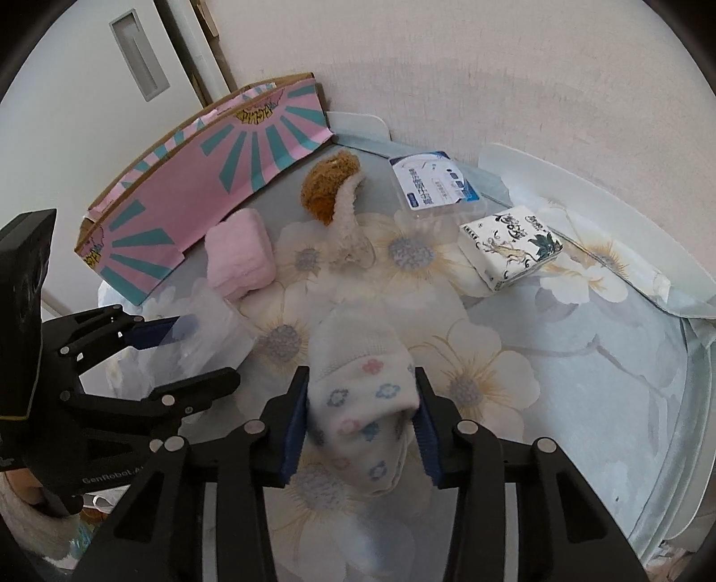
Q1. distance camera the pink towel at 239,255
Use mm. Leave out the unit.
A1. 166

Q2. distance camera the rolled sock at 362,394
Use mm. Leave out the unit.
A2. 87

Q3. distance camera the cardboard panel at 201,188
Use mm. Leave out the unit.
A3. 203

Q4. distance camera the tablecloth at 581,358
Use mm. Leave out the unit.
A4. 112

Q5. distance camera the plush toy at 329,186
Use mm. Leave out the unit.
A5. 173

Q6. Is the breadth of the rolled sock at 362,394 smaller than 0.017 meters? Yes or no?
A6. no

